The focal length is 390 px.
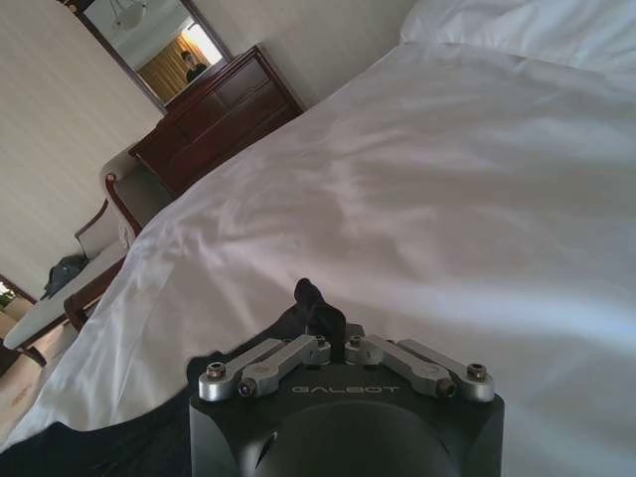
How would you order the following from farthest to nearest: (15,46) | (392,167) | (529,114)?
(15,46)
(392,167)
(529,114)

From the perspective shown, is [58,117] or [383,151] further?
[58,117]

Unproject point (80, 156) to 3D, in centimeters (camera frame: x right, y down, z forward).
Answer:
(-190.9, -69.6, 316.7)

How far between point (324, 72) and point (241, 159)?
6.836ft

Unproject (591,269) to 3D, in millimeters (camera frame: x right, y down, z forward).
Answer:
(165, 17, 229)

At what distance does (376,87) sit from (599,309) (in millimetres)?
802

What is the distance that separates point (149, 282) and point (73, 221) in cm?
318.9

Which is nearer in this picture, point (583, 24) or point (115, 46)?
point (583, 24)

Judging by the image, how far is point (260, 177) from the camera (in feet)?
2.842

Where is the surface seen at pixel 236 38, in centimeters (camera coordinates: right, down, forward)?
(-56.9, -148.7, 283.1)

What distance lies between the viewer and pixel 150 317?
645 mm

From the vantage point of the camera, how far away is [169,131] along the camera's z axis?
105.19 inches

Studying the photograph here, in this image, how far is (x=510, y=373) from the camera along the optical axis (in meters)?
0.235

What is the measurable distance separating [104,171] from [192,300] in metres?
2.307

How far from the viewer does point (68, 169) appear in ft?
10.529

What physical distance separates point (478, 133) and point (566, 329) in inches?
10.85

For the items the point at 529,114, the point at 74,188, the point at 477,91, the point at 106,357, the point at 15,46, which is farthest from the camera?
the point at 74,188

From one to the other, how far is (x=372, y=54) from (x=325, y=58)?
351 millimetres

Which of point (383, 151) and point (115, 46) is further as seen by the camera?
point (115, 46)

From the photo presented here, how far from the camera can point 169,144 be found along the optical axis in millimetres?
2711

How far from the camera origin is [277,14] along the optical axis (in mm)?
2772

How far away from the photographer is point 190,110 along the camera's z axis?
8.578ft

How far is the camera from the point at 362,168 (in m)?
0.539
